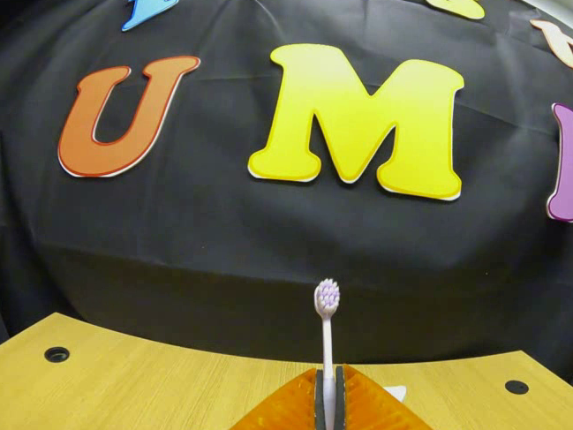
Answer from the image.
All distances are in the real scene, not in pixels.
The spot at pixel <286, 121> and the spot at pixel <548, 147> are fifty-four centimetres apart.
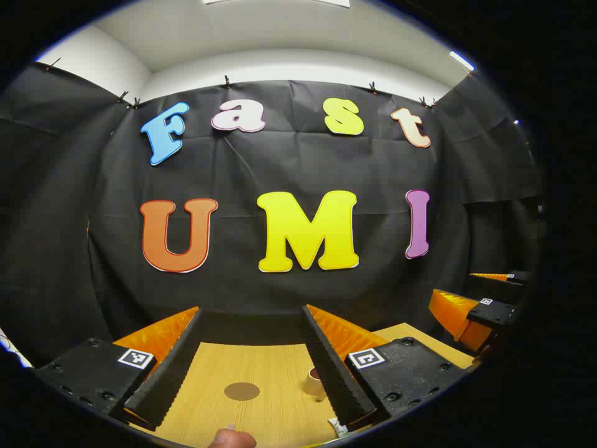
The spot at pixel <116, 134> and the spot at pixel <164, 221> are sixty-four centimetres apart.
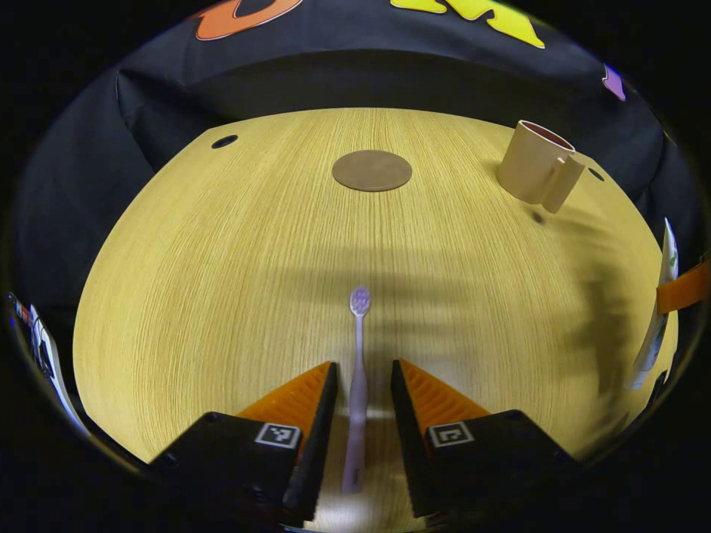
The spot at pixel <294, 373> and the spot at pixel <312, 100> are fifty-two centimetres apart.
